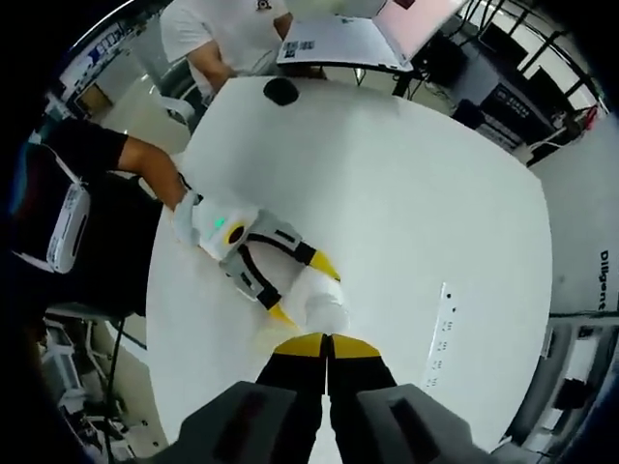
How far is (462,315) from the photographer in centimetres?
31.4

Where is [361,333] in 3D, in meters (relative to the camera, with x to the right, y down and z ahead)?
(0.064, 0.145, 0.289)

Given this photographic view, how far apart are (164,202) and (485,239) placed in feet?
2.109

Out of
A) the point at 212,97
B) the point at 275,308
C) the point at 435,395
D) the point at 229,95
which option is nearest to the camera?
the point at 275,308

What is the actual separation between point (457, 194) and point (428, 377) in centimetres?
37.5

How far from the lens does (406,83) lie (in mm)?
374

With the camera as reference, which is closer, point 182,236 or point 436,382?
point 182,236

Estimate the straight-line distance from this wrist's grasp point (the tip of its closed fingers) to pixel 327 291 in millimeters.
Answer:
51

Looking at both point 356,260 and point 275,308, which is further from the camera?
point 356,260

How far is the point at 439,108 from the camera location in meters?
1.273

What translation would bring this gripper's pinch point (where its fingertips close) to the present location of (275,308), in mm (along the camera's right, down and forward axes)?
(-64, 26, 101)

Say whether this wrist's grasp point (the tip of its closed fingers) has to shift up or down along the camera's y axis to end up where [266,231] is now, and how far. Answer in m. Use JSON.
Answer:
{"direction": "up", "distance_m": 0.066}

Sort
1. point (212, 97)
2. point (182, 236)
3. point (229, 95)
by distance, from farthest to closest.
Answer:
point (212, 97), point (229, 95), point (182, 236)

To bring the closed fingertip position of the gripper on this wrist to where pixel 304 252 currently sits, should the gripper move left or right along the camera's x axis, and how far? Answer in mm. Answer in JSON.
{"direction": "left", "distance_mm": 29}

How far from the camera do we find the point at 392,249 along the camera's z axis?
1.026 ft

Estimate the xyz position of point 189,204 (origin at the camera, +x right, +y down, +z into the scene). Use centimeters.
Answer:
(-13.6, -3.8, 17.8)

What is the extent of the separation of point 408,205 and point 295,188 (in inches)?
7.70

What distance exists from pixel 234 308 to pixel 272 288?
0.108 meters

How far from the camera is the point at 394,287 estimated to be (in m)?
0.303

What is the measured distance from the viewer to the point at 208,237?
0.183 metres

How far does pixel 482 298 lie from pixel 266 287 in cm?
42.7

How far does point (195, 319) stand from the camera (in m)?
0.281

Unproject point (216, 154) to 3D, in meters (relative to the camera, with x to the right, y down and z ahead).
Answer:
(-0.194, -0.162, 0.321)

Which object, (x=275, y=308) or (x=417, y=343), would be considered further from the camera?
(x=417, y=343)

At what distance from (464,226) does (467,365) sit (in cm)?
30.8

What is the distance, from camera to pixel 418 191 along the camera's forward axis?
1.103ft

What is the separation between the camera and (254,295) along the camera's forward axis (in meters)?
0.225
